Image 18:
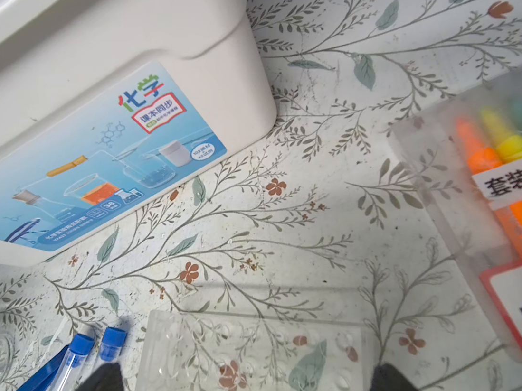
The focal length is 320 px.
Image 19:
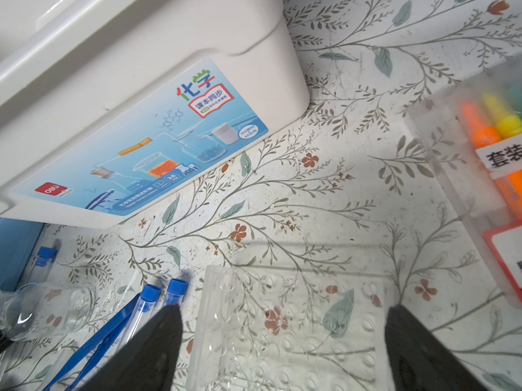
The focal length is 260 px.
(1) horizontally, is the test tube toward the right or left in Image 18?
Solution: left
